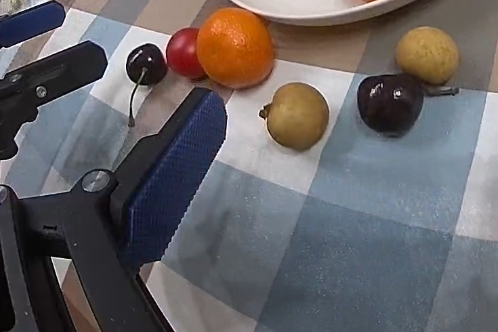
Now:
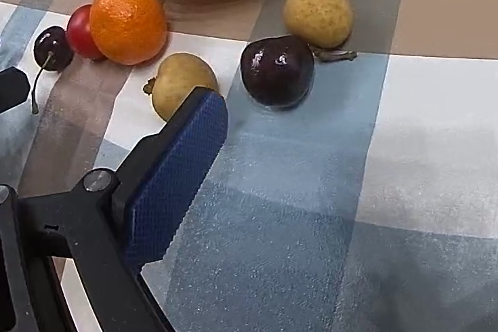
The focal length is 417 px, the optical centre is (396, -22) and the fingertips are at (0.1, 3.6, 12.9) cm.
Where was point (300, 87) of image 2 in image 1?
[410, 118]
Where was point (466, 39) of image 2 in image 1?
out of view
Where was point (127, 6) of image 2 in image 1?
[241, 35]
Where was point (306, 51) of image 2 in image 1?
[418, 87]
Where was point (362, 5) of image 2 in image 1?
[464, 47]
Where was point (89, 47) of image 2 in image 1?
[192, 68]
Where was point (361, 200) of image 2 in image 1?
[460, 217]
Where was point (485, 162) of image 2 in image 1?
out of view
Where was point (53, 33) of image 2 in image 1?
[147, 50]
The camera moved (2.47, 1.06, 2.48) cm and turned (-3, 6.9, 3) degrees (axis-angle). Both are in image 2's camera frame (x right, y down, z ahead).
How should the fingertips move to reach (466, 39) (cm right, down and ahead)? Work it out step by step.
Match in image 1: out of view, so can't triangulate
Estimated depth ≈ 16.4 cm
Right of the camera = (x - centre x) * depth / focal length = (466 - 396) * 16.4 / 417 = 2.8 cm
Down from the camera = (y - centre y) * depth / focal length = (39 - (-22)) * 16.4 / 417 = 2.4 cm
From the fingertips = (right, down, depth) - fingertips = (2.8, 2.4, 16.4) - (0.1, 3.6, 12.9) = (2.7, -1.2, 3.5) cm
Between the fingers? no
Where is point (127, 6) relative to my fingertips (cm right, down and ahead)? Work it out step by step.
Match in image 1: (241, 35)
Lens distortion: too large to triangulate
Estimated depth ≈ 16.6 cm
Right of the camera ≈ -12.6 cm
Down from the camera ≈ 1.3 cm
From the fingertips = (right, down, depth) - fingertips = (-12.6, 1.3, 16.6) - (0.1, 3.6, 12.9) = (-12.7, -2.3, 3.7) cm
Between the fingers? no
